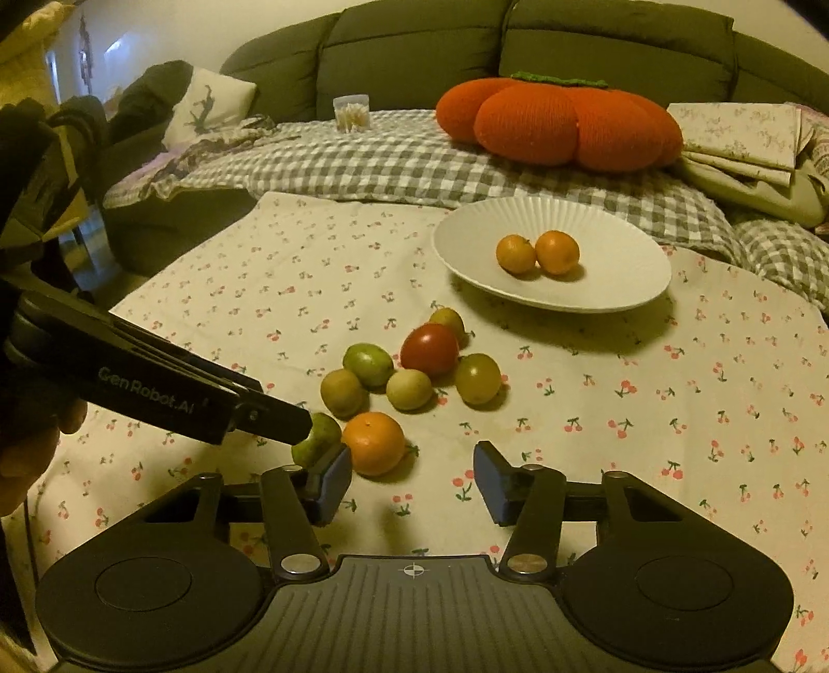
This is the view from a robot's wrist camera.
(1) Would recording the width of the big orange pumpkin cushion at (x=528, y=122) in place of the width of the green fruit at (x=372, y=365) underestimate or overestimate the true width of the green fruit at (x=372, y=365)?
Options: overestimate | underestimate
Solution: overestimate
(2) If your backpack had only a little room left, which would be easier to squeeze in: the big orange pumpkin cushion at (x=528, y=122) or the green fruit at (x=372, y=365)?
Options: the green fruit | the big orange pumpkin cushion
Solution: the green fruit
(3) Which way should the camera pan to bring the cherry-print cloth at (x=700, y=391) to the centre of the view, right or left?
Options: left | right
Solution: right
